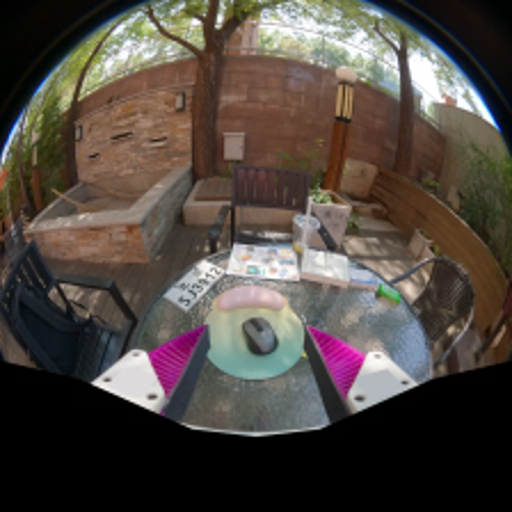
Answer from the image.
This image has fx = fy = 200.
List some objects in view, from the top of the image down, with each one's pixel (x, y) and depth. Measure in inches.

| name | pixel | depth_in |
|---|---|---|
| lamp post | [332, 179] | 82.3 |
| black metal chair | [252, 186] | 46.8 |
| stone planter | [195, 211] | 84.3 |
| stone planter | [334, 216] | 68.9 |
| clear plastic cup | [298, 222] | 24.5 |
| stone planter | [417, 243] | 78.9 |
| sticker sheet | [245, 259] | 24.7 |
| white book | [330, 268] | 22.8 |
| green marker | [385, 291] | 20.6 |
| black computer mouse | [259, 334] | 14.9 |
| green mouse pad | [227, 348] | 15.1 |

